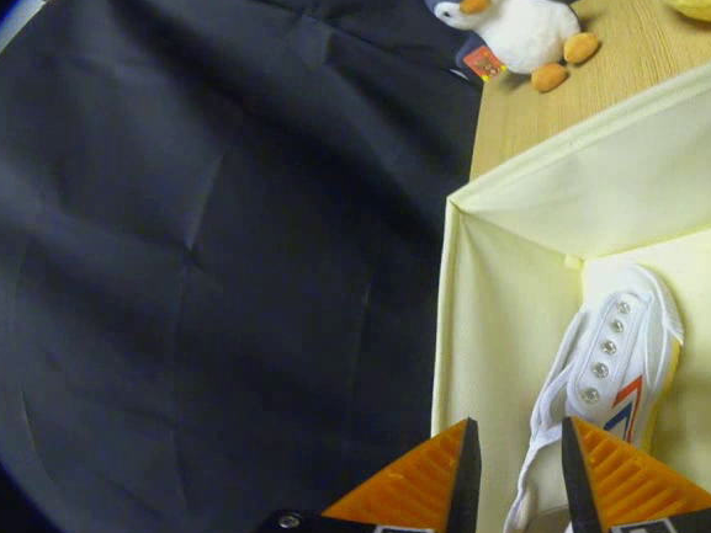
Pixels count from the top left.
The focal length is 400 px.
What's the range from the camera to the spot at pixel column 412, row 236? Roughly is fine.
0.93 m

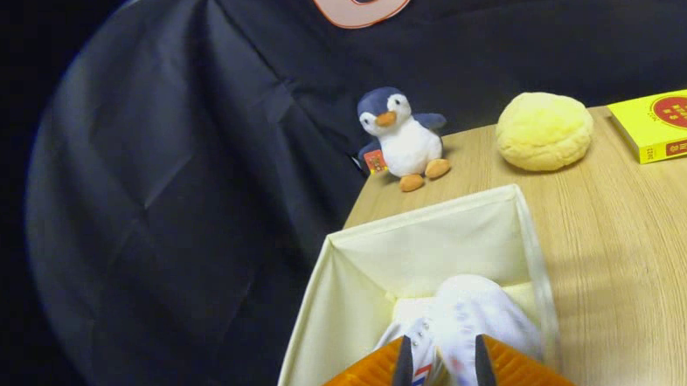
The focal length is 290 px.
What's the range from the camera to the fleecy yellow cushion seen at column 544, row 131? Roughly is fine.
0.33 m

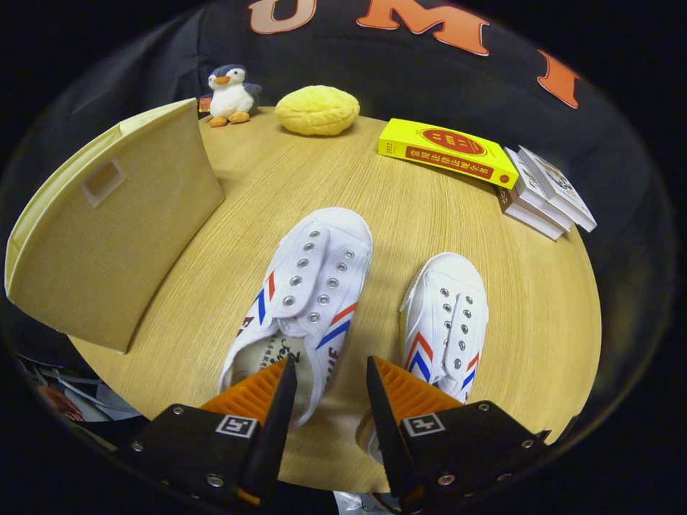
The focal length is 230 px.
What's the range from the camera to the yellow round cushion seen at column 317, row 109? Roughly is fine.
0.34 m

